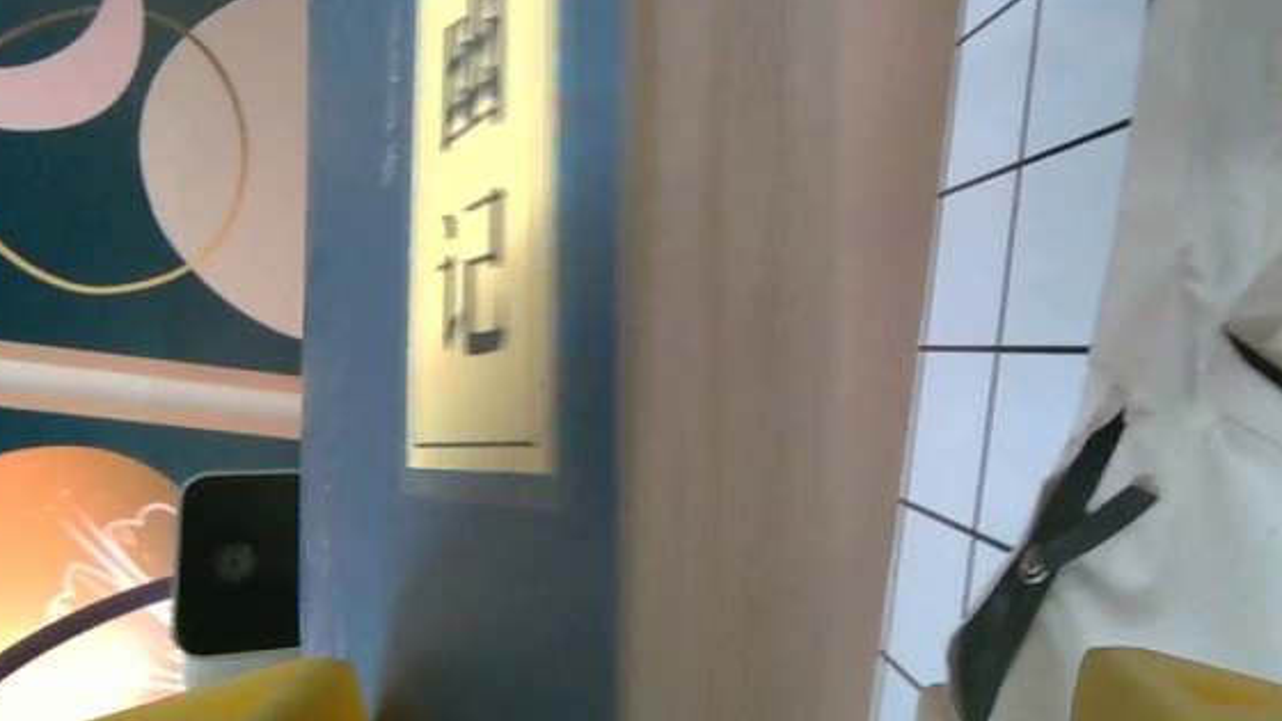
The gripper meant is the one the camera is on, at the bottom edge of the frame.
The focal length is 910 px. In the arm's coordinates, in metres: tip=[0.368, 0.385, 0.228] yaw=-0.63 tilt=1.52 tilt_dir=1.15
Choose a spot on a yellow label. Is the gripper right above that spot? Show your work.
Yellow label: pixel (481, 243)
Where the gripper would land: (717, 700)
Gap right in the image: about 0.041 m (measured parallel to the ground, though from here the point appears left of the landing spot)
Gap up in the image: about 0.014 m
Image right, in the arm's axes = (cos(yaw), sin(yaw)) = (cos(-0.63), sin(-0.63)) = (0.808, -0.589)
Image up, in the arm's axes = (-sin(yaw), cos(yaw)) = (0.589, 0.808)
Move = gap right * image right + gap up * image up = 0.041 * (0.808, -0.589) + 0.014 * (0.589, 0.808) = (0.041, -0.013) m
Goal = tip + move = (0.368, 0.385) + (0.041, -0.013) = (0.409, 0.372) m
Length of the move = sqrt(0.041^2 + (-0.013)^2) = 0.043 m
Lined up (within 0.02 m)? 0.043 >= 0.02, so no
